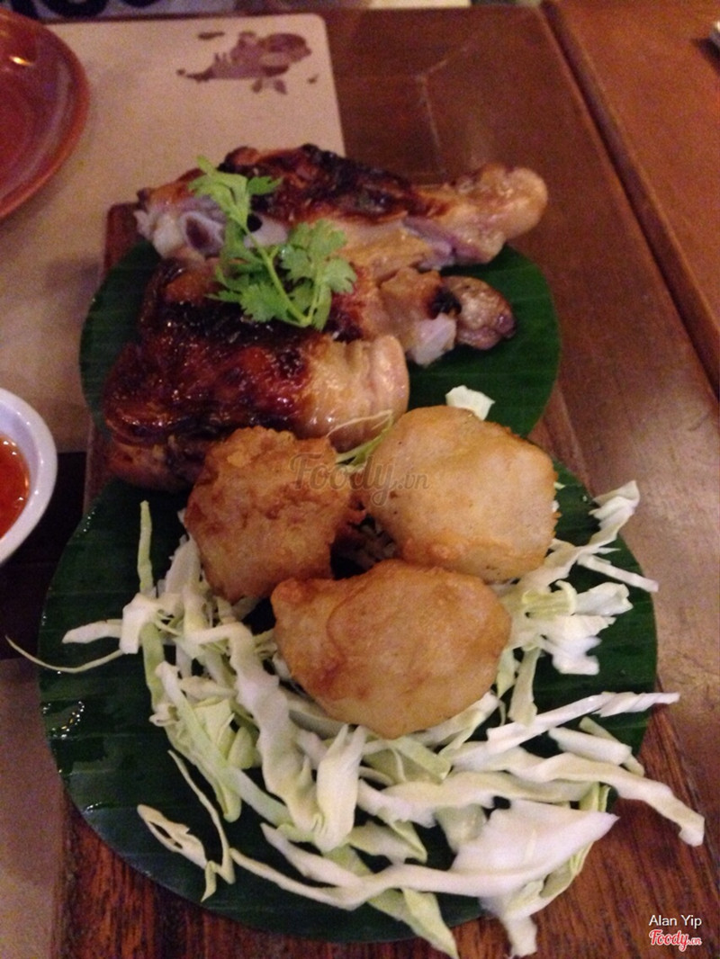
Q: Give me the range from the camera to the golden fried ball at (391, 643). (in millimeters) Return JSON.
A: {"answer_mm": 216}
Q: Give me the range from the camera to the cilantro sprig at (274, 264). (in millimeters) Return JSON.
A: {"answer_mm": 298}
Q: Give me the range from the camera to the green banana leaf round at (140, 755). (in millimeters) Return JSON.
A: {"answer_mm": 233}
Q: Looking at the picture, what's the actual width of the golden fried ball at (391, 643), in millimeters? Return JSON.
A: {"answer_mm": 48}
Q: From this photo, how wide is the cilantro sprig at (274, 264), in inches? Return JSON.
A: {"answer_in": 1.5}
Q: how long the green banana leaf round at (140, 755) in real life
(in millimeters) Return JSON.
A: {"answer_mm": 140}
